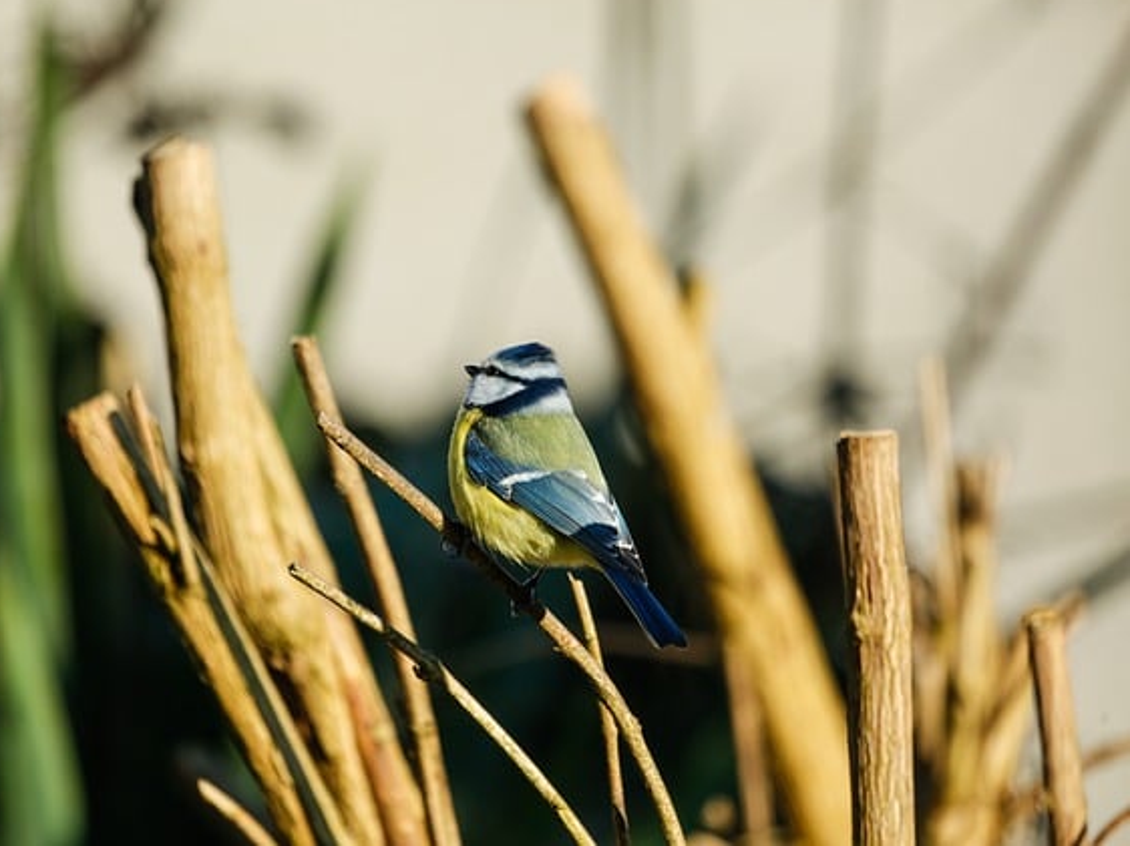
Looking at the blue tit bird at pixel (543,483), how wide is it? Use centimeters. Tell me briefly. The blue tit bird at pixel (543,483): about 4.4 cm.
How far does the blue tit bird at pixel (543,483) lie from the point of view of this shot? Use centimeters. Tell me briefly. It's roughly 83.4 cm from the lens.
